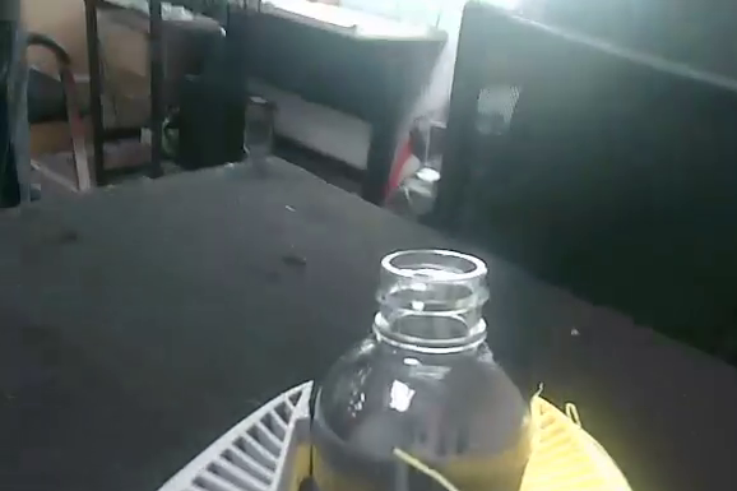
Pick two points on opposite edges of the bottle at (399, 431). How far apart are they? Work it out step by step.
Real size ≈ 4.1 cm
Endpoints: (313, 431), (527, 431)
Size in the image = 527 - 313 = 214 px
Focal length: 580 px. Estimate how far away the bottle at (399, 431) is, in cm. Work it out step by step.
Distance from the camera = focal length · real size / size in the image = 580 · 4.1 / 214 = 11.1 cm
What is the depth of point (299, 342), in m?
0.326
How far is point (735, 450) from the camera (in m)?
0.321
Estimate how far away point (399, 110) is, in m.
1.973
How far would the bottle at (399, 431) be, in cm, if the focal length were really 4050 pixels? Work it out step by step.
Distance from the camera = focal length · real size / size in the image = 4050 · 4.1 / 214 = 77.6 cm
